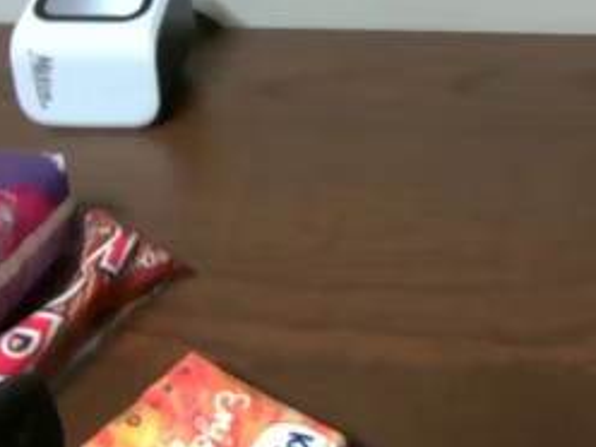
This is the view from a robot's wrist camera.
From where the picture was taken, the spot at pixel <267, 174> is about 45 cm away.
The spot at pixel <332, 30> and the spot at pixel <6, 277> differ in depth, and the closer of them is the spot at pixel <6, 277>.
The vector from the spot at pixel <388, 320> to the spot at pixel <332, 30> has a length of 33 cm.
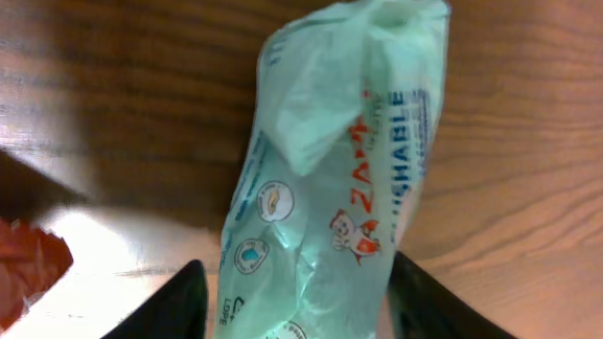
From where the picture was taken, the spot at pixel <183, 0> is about 8 cm away.
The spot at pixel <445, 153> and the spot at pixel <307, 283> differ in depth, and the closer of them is the spot at pixel <307, 283>.
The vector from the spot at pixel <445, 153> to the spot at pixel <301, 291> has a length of 10 cm.
